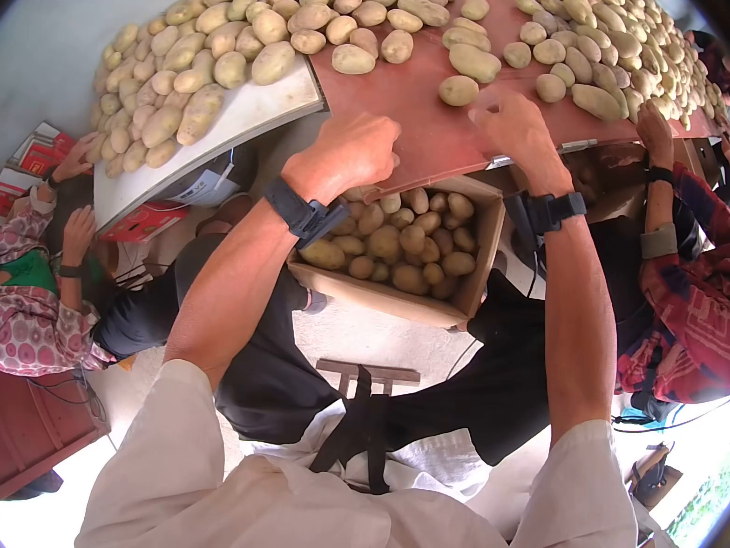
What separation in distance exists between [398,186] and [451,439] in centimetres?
36.7

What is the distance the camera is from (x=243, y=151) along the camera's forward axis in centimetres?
68.7

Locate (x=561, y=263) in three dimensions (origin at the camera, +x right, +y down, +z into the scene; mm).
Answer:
(194, -11, 234)

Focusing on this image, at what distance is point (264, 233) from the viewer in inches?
9.09

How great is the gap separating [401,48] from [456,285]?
0.526 metres

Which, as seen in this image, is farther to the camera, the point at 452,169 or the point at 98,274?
the point at 98,274

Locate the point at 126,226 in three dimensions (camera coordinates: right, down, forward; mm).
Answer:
(-726, -151, 638)

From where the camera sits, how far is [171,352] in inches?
9.04

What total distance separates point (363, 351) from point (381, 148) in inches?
25.74

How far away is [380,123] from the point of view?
26.4 centimetres

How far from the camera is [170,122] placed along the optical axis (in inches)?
13.65

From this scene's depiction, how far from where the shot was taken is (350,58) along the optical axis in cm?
33.1

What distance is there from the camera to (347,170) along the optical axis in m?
0.239

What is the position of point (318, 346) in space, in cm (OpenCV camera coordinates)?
(-13.5, 21.4, 81.5)

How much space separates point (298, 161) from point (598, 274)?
302 mm

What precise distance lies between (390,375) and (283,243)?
0.639m

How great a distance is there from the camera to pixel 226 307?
0.235 metres

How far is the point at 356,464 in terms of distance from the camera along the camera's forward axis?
1.164 ft

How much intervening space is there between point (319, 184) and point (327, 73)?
0.294m

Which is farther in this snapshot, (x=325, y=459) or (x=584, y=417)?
(x=325, y=459)

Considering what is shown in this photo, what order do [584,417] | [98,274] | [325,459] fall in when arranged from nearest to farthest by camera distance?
1. [584,417]
2. [325,459]
3. [98,274]

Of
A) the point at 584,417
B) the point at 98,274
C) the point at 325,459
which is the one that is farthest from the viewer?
the point at 98,274
